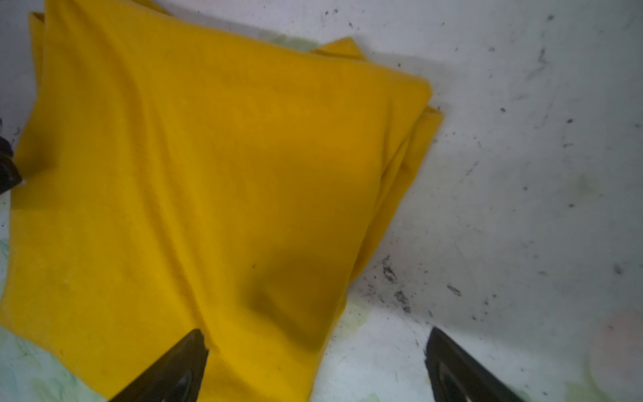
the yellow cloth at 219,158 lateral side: Left
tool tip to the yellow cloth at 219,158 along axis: 52 millimeters
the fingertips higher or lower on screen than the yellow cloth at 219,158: Lower
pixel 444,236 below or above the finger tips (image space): Above
